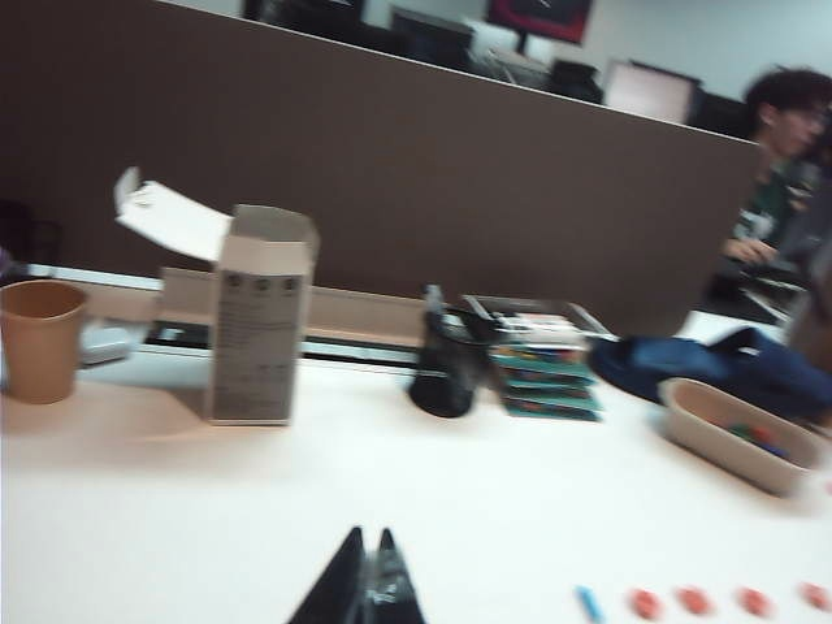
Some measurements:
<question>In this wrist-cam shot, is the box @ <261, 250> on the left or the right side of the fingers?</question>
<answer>left</answer>
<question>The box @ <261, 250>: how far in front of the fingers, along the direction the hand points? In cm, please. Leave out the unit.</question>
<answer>39.2</answer>
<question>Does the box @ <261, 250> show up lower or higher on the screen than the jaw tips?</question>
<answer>higher</answer>
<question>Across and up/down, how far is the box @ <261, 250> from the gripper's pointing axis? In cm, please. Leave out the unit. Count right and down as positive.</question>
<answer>[-13.3, 11.4]</answer>
